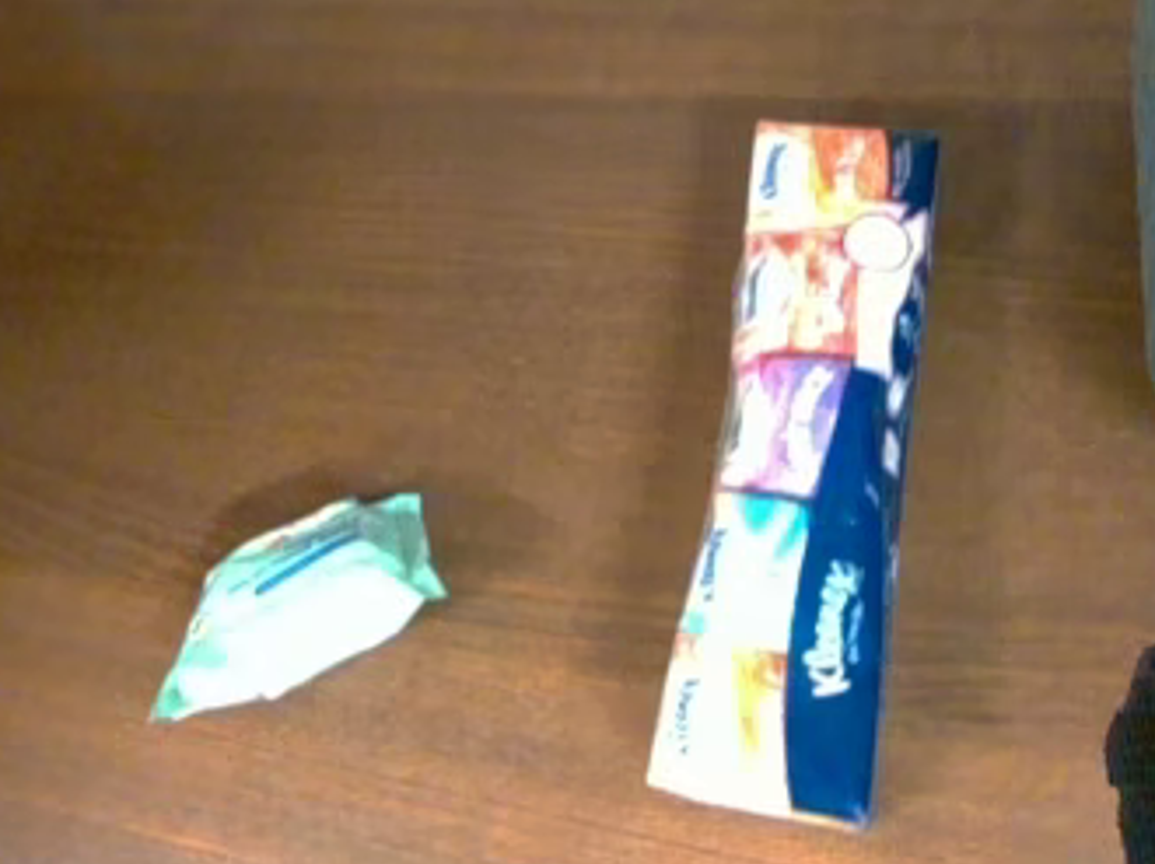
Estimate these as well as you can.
> If this photo were printed as a transparency, would the teal wipes packet at (327, 585) appear on the left or right when viewed face-down?
right
> If I tell someone standing where the camera is to look right of the long Kleenex tissue pack to find the teal wipes packet at (327, 585), is that correct advice?
no
> Measuring sideways from the long Kleenex tissue pack, which edge of the frame, left or right, could a ruler reach only in the longest distance?
left
